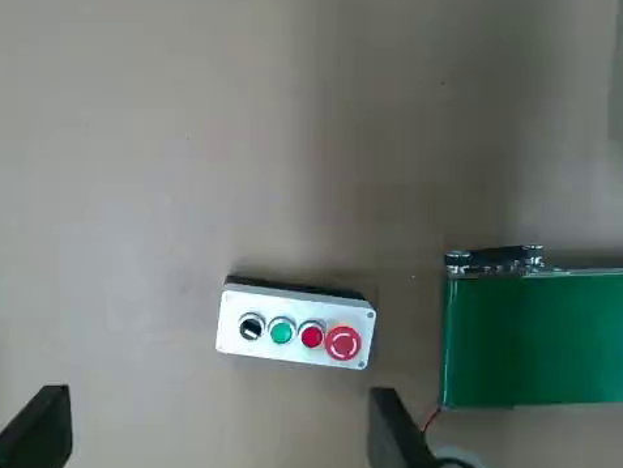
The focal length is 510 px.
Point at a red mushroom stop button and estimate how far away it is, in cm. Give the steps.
Pixel: (342, 344)
Endpoints: (325, 343), (361, 343)
Apparent span = 361 - 325 = 36 px
Real span: about 3.8 cm
Depth = focal length * real span / apparent span = 510 * 3.8 / 36 = 53.8 cm
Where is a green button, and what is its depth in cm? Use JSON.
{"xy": [281, 331], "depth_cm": 54.7}
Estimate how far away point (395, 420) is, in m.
0.12
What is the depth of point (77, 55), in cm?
57.4
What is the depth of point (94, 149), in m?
0.59
